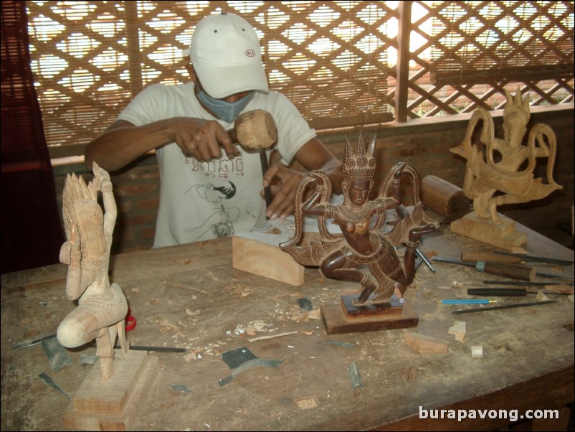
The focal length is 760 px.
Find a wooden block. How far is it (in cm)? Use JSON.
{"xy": [366, 322], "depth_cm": 133.8}
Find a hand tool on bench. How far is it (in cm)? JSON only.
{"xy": [504, 306], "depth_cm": 140.0}
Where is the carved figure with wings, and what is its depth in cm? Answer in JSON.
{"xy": [361, 226], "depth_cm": 131.7}
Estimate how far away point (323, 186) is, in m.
1.308
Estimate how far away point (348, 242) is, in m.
1.339
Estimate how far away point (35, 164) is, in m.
2.051
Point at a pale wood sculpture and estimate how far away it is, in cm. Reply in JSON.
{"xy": [100, 313], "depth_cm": 116.1}
